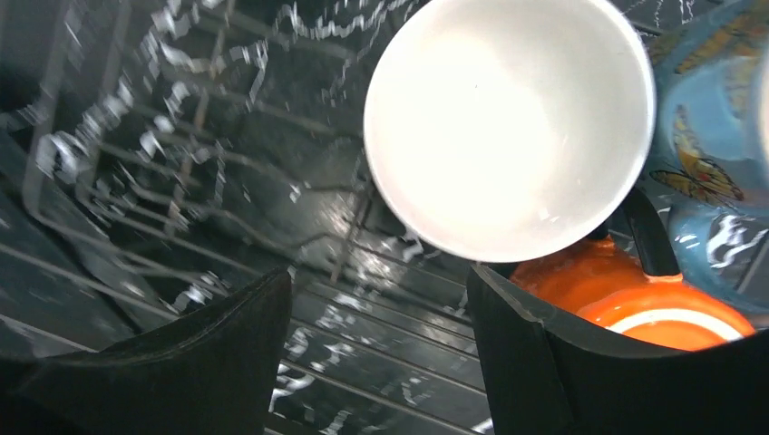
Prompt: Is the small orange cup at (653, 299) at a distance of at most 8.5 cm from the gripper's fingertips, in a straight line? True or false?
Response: False

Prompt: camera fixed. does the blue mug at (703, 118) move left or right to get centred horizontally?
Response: Left

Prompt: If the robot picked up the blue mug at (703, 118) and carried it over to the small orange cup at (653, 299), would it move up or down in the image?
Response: Down

